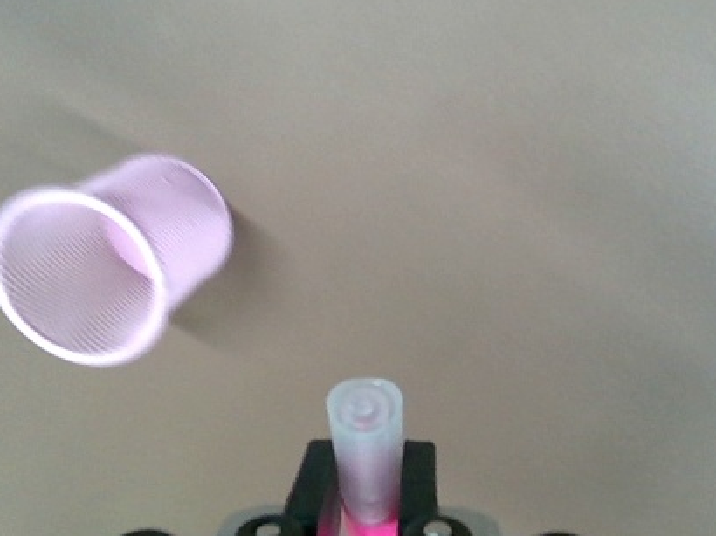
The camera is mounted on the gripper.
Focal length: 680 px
From the lens, the surface at (149, 362) is about 46cm away.
The distance between the camera and the surface at (608, 515) comes out to 44cm.
The camera is separated from the surface at (63, 472) by 51cm.
